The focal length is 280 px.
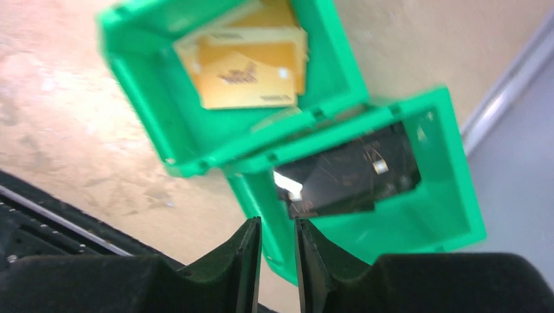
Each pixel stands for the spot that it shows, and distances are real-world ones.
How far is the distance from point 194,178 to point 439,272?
11.21 inches

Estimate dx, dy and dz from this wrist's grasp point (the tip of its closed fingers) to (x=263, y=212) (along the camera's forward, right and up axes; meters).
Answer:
(0.109, -0.014, -0.012)

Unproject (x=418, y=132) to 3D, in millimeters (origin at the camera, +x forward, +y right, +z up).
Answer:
(236, 114, 23)

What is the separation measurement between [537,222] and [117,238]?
451 millimetres

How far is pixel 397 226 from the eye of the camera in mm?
252

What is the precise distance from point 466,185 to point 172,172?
0.225 meters

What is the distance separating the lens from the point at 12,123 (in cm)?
29.1

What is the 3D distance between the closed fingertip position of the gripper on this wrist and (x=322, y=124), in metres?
0.098

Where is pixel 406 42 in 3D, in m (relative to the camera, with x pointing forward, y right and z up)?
(0.248, 0.109, 0.103)

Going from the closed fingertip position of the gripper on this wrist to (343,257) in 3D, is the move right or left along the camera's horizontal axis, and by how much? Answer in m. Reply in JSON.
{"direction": "right", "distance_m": 0.021}

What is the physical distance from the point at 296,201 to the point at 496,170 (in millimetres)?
199

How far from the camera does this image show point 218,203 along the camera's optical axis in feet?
0.989

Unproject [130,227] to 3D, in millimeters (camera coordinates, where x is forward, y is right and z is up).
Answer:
(317, -171, -76)

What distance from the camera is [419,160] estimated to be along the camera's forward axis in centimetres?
26.5

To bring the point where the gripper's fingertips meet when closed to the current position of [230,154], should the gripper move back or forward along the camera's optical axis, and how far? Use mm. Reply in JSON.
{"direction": "forward", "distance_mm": 55}

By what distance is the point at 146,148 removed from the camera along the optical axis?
289 mm

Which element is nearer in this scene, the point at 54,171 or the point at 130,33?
the point at 130,33

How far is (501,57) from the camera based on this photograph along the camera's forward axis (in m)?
0.247

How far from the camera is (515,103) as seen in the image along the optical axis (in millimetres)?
265

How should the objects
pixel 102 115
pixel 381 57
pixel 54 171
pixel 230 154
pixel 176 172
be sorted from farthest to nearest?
pixel 54 171 → pixel 102 115 → pixel 381 57 → pixel 176 172 → pixel 230 154

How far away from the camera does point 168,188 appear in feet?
0.985

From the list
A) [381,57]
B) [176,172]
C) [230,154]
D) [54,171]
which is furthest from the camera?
[54,171]

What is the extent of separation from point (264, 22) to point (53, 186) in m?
0.287

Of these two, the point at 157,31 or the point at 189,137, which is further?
the point at 189,137

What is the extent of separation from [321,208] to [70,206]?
278mm

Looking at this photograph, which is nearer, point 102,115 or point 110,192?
point 102,115

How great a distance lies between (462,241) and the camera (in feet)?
0.684
